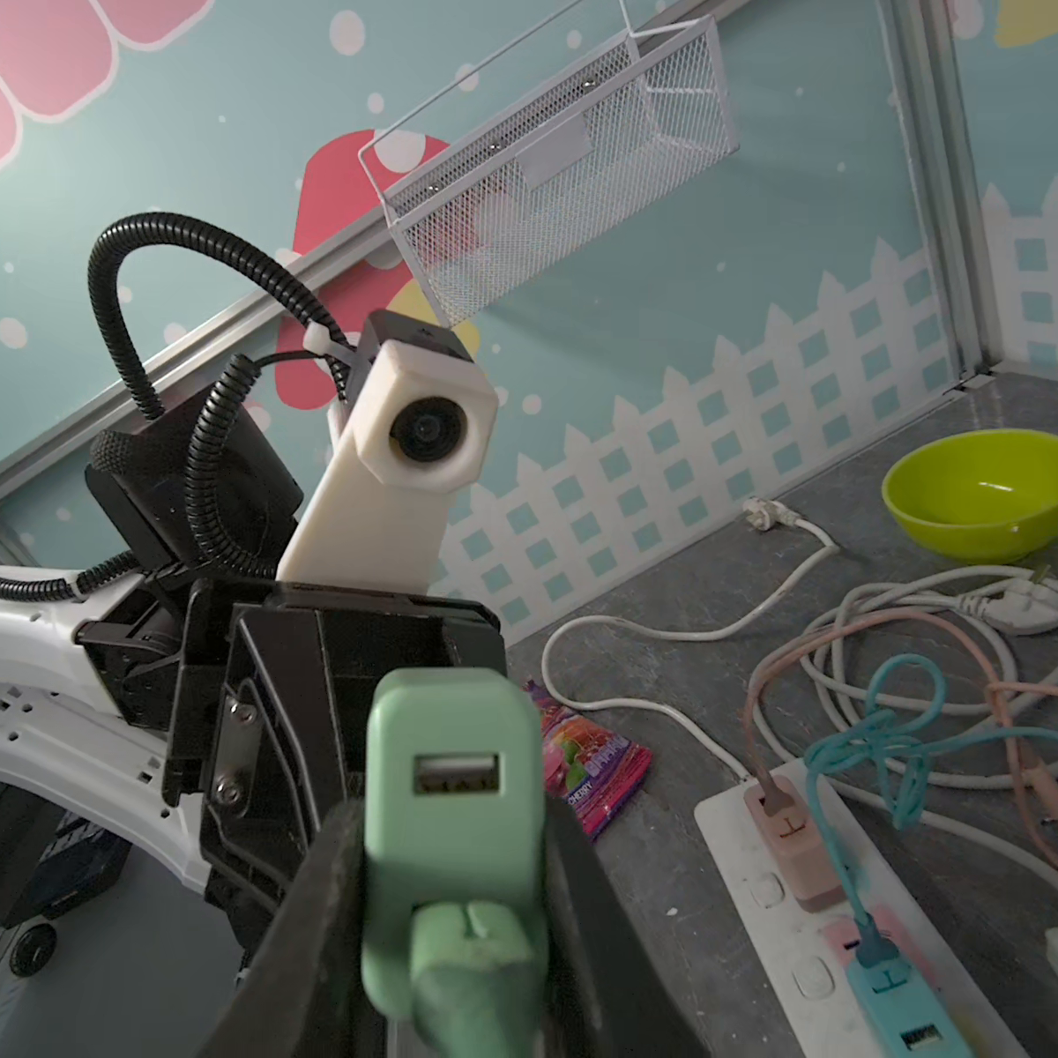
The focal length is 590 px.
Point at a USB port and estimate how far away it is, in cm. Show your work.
Pixel: (455, 773)
Edges: (415, 775), (498, 772)
Apparent span = sqrt((498 - 415)**2 + (775 - 772)**2) = 83 px
Physical span ~ 1.2 cm
Depth = focal length * physical span / apparent span = 590 * 1.2 / 83 = 8.5 cm
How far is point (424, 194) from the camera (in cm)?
52.8
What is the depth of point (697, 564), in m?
0.60
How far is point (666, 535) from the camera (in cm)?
70.6
